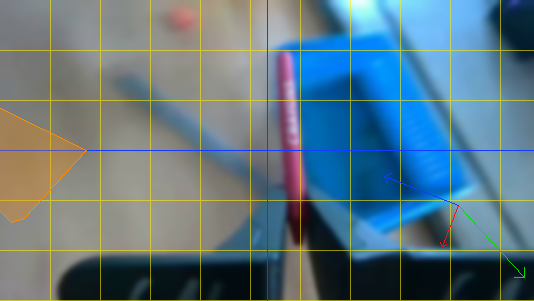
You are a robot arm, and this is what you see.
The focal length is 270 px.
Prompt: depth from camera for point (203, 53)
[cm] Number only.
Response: 24.5

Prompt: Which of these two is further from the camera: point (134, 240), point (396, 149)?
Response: point (396, 149)

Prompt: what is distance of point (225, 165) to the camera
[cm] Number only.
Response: 21.4

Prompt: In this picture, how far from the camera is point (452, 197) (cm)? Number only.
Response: 19.5

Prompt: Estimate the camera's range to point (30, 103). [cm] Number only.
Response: 19.1

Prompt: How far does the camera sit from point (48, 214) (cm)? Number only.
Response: 17.1

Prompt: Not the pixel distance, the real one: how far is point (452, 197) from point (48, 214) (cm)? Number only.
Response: 27.5

